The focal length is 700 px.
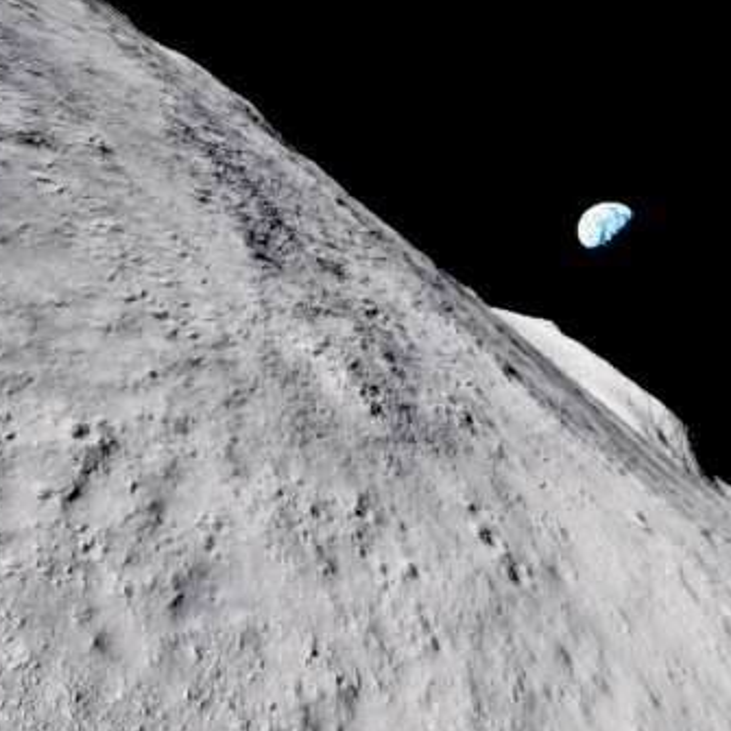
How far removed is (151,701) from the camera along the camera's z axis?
8.62 m

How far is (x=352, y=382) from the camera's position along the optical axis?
2022cm

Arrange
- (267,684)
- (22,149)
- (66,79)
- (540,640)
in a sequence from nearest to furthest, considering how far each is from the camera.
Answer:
(267,684) → (540,640) → (22,149) → (66,79)

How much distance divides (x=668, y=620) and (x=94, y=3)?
273 ft

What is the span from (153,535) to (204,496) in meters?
1.43

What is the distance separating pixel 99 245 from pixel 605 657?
47.6ft

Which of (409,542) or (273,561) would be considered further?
(409,542)

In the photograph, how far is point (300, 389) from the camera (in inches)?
693

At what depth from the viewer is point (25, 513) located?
974 cm

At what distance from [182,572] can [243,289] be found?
12.1 metres

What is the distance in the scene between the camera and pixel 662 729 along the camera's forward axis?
13563 millimetres

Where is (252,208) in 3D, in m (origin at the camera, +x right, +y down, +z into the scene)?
(-4.86, -7.21, 32.11)

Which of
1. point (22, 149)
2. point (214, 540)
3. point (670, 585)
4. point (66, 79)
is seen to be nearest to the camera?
point (214, 540)

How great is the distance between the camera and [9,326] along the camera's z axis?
501 inches

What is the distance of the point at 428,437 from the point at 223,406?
7167 mm

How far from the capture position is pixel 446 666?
1178 centimetres

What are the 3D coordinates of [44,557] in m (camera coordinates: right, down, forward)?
(-3.59, 2.13, 9.37)

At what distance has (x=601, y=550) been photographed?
2020cm

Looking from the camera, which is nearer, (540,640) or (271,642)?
(271,642)

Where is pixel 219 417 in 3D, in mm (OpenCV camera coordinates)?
(-2614, 882, 14258)

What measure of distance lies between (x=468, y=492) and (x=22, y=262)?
1115 centimetres

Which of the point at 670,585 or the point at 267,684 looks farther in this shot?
the point at 670,585

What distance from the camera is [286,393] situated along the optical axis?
1693 centimetres
